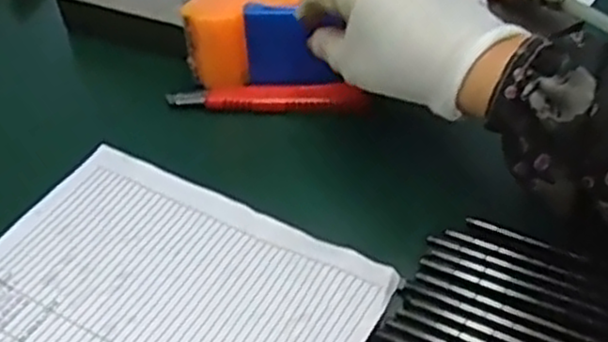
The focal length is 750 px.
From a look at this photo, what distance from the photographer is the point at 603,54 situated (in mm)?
320

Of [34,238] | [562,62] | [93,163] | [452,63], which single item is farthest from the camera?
[93,163]

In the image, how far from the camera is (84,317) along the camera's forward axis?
0.386 m

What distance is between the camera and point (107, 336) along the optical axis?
0.376m

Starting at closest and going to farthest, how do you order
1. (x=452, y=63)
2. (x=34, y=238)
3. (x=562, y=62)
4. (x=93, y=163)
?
(x=562, y=62)
(x=452, y=63)
(x=34, y=238)
(x=93, y=163)

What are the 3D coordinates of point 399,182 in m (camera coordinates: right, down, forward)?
(0.060, 0.007, 0.462)

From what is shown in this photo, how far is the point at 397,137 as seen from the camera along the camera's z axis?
0.459 m

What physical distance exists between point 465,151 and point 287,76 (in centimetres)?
12.4

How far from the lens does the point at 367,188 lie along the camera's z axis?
46.7 centimetres

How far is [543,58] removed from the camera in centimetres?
33.0

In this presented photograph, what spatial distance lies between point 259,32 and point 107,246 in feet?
0.515

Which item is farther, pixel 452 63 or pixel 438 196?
pixel 438 196

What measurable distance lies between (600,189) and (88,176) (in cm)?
29.1

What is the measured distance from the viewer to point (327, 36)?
408 millimetres

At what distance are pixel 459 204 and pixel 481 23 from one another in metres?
0.115

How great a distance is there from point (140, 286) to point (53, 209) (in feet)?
0.258

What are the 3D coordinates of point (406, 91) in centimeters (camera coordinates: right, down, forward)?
(5.2, -4.0, 37.3)

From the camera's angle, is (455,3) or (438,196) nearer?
(455,3)

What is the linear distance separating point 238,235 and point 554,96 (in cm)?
18.7

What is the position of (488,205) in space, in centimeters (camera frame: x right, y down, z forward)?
(10.7, 2.0, 42.9)

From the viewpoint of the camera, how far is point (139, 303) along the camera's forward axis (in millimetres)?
390

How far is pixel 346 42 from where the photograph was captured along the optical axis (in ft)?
1.278
